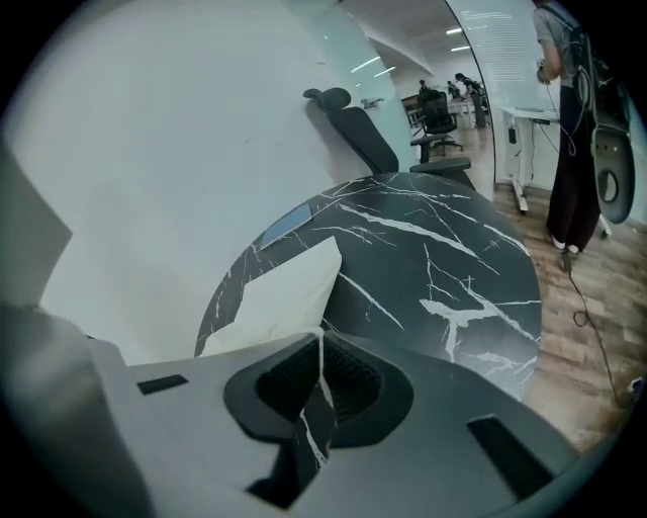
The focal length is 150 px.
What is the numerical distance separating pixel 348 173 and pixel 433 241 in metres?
0.900

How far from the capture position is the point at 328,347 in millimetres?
95

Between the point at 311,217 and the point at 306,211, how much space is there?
0.056 m

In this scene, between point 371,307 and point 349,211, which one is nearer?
point 371,307

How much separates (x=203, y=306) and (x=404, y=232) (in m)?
0.755

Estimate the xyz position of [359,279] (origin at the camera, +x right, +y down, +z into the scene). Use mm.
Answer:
(57, 33, 228)

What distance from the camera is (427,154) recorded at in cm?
81.0

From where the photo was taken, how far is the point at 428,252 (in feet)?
0.642

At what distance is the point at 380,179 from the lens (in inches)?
17.30

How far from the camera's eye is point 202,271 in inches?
20.54

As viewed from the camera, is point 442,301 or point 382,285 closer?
point 442,301

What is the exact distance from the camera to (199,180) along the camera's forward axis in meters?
0.453

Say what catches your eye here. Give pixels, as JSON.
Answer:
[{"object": "bag", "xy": [283, 298]}]

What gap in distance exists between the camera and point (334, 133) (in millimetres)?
786

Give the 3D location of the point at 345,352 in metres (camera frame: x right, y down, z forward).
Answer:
(0.013, 0.055, 0.080)

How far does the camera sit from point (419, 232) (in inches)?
8.98

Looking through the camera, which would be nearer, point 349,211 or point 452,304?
point 452,304

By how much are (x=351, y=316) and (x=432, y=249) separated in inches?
6.00
